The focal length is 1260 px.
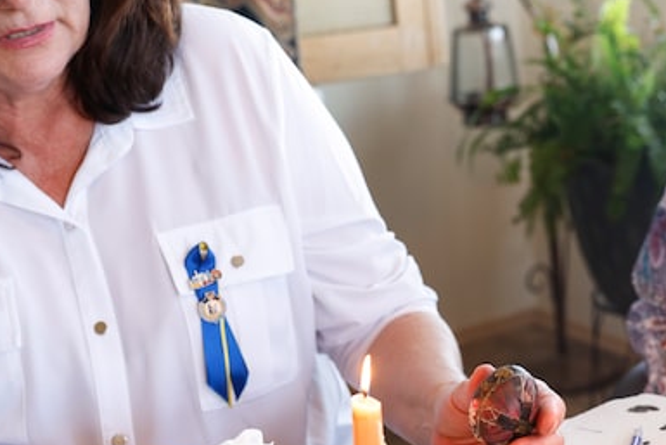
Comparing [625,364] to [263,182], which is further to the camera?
[625,364]

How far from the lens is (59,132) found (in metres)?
1.56

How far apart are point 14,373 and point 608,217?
165 centimetres

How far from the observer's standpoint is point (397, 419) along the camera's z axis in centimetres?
145

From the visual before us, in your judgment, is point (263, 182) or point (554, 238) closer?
point (263, 182)

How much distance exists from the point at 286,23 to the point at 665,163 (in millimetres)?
866

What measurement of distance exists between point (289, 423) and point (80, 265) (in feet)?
1.06

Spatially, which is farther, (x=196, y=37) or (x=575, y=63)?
(x=575, y=63)

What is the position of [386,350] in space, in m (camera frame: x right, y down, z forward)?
(0.07, 0.15, 1.52)

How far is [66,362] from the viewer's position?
1480 mm

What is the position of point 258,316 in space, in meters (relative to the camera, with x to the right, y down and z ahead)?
(-0.09, 0.11, 1.54)

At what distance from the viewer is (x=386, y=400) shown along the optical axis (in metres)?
1.47

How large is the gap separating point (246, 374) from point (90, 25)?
0.46m

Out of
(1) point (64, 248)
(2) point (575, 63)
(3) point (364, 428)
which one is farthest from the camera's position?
(2) point (575, 63)

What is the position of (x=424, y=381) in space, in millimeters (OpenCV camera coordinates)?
(103, 179, 1415)

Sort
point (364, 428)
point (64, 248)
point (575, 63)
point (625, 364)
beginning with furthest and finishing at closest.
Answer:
1. point (625, 364)
2. point (575, 63)
3. point (64, 248)
4. point (364, 428)

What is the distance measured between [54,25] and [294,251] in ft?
1.27

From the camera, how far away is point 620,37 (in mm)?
2841

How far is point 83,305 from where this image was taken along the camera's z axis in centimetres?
148

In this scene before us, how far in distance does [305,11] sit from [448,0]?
88cm

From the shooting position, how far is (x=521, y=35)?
380 cm

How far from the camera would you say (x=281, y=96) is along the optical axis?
159 cm

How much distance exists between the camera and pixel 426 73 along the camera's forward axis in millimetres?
3620
